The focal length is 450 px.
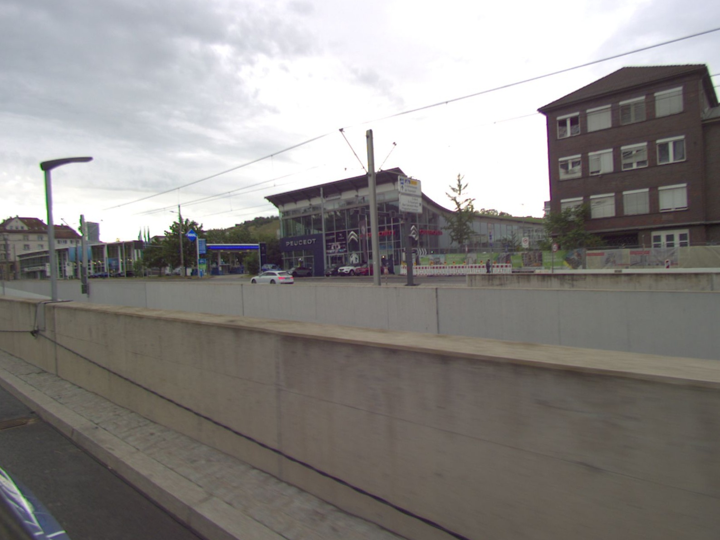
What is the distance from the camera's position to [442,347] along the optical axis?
13.1m

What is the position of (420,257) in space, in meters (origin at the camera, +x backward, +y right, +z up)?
(-49.21, 6.59, 1.35)

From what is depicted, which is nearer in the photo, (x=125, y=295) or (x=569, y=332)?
(x=569, y=332)

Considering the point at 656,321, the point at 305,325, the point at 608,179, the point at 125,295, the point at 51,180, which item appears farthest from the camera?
the point at 608,179

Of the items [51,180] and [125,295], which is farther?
[125,295]

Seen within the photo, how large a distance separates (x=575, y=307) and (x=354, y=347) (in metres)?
7.51

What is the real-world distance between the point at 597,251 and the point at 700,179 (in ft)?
30.1

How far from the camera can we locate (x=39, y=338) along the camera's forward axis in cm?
685

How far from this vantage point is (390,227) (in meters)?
55.7

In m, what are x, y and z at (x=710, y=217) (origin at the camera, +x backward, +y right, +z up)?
(-35.19, 28.07, 4.13)

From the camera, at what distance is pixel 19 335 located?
7.71 metres

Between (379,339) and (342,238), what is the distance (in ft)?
153

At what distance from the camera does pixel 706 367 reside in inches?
346

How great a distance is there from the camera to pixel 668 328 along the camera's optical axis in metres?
9.20

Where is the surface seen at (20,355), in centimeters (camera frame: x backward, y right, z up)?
(-773, -562, -137)

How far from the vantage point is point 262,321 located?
62.9 feet

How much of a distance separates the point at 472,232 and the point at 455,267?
1381 centimetres

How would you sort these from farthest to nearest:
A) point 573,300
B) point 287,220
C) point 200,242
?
point 200,242, point 287,220, point 573,300

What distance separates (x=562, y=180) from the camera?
1654 inches

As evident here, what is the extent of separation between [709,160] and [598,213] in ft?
28.8

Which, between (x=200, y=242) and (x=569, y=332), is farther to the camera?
(x=200, y=242)

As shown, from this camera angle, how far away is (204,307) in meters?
22.5

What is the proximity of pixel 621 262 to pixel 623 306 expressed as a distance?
3055 centimetres
